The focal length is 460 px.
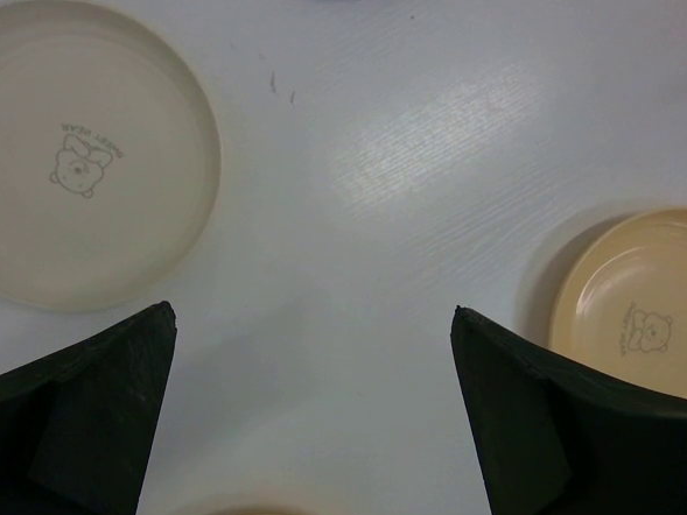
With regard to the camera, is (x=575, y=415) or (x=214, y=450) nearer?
(x=575, y=415)

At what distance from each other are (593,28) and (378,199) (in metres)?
0.210

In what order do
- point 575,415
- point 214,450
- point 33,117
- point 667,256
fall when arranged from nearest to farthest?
point 575,415, point 33,117, point 214,450, point 667,256

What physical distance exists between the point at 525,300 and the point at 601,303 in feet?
0.206

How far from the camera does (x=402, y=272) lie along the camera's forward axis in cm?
34.2

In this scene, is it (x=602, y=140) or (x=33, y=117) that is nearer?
(x=33, y=117)

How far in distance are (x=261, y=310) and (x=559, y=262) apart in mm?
231

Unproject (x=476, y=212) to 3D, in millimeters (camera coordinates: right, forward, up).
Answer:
(100, 346, 34)

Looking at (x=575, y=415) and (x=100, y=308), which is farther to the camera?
(x=100, y=308)

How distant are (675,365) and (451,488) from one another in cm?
20.9

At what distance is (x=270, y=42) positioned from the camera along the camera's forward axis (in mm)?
319

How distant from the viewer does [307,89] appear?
1.064 ft

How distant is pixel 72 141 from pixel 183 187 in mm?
79

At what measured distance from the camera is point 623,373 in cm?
36.7

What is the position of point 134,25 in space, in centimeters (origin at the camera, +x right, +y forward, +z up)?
(-13.5, 29.3, 15.1)

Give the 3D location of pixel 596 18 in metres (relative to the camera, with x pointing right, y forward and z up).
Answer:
(0.191, 0.346, 0.181)

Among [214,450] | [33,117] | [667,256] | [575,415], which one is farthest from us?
[667,256]

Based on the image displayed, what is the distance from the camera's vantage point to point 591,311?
0.361m

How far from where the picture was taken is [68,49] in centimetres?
29.8

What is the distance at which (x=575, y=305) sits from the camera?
0.358 metres

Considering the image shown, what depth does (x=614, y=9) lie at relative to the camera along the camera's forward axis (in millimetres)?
347

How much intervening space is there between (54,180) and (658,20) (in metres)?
0.458

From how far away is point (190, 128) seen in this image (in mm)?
312
